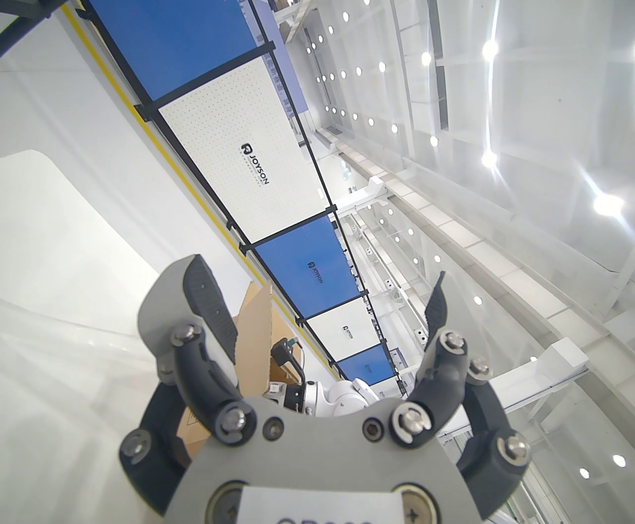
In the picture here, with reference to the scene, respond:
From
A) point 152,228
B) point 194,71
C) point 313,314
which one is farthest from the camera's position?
point 313,314

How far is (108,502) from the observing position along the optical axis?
0.28 m

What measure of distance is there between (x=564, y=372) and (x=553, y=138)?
211.24 inches

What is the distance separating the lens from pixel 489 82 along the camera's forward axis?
17.983ft

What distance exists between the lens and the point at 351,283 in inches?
129.88

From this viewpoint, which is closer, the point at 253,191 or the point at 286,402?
the point at 286,402

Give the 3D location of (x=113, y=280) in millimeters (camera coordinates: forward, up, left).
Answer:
(435, -35, 402)

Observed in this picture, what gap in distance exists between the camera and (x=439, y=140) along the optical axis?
7.61 metres

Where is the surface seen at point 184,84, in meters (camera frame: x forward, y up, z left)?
(1.804, 1.419, 1.118)

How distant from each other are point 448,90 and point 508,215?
4.00m

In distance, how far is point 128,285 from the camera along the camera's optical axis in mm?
462

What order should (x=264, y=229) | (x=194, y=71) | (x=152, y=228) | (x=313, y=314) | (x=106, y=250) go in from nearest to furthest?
1. (x=106, y=250)
2. (x=152, y=228)
3. (x=194, y=71)
4. (x=264, y=229)
5. (x=313, y=314)

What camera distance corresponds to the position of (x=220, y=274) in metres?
2.04

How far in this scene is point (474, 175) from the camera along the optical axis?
7066 millimetres

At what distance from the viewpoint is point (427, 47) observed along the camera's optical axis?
634.6cm

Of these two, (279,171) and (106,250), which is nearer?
(106,250)

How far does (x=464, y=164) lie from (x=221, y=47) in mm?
7661

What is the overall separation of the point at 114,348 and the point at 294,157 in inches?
86.83

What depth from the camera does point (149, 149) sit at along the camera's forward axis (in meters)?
1.75

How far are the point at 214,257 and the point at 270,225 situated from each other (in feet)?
2.52

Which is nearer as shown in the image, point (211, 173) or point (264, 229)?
point (211, 173)

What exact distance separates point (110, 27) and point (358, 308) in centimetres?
379.1

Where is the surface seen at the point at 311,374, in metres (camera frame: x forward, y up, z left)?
(3.285, -1.575, 0.165)
